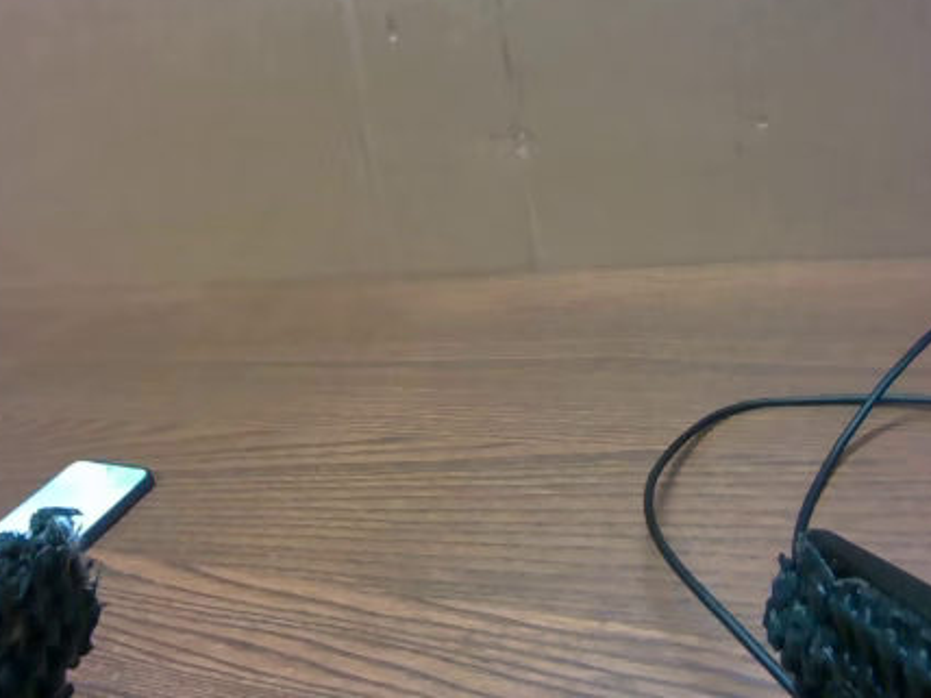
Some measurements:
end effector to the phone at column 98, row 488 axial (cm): 28.6
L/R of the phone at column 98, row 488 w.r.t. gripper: left
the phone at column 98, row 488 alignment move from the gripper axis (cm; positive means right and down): [-22.6, 22.3]
